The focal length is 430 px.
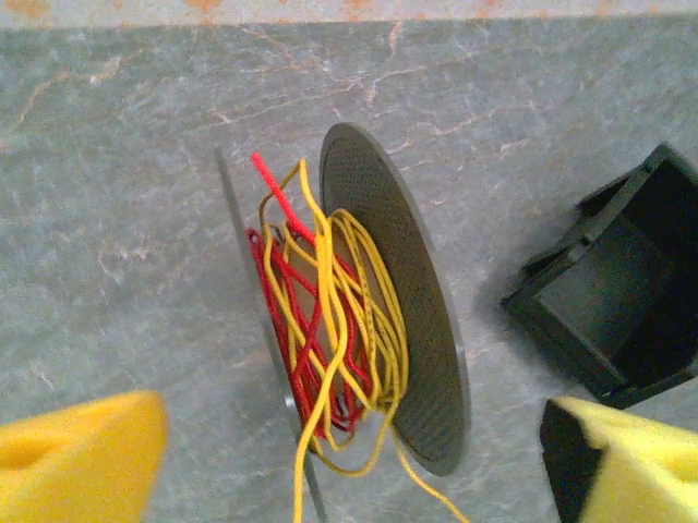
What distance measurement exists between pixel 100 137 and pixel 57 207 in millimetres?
68

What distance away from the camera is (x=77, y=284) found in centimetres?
32.4

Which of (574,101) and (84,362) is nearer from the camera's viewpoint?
(84,362)

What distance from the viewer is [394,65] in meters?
0.419

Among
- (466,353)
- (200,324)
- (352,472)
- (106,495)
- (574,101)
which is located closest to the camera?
(106,495)

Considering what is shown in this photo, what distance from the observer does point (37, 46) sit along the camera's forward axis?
0.371 metres

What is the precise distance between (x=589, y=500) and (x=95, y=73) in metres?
0.446

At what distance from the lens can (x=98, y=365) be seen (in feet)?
1.023

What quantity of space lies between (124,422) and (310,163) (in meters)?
0.318

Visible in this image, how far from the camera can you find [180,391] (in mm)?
315

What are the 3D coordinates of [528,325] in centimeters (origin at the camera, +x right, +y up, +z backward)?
(14.6, -5.0, -33.8)

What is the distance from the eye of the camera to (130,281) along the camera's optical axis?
330mm

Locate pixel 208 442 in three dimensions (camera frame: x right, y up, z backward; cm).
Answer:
(-9.8, -13.1, -30.9)

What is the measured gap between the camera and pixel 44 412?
0.299m

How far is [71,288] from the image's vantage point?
32.3 cm

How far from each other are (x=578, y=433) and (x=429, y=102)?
15.16 inches

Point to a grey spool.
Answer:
(419, 326)

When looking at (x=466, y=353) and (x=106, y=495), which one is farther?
(x=466, y=353)
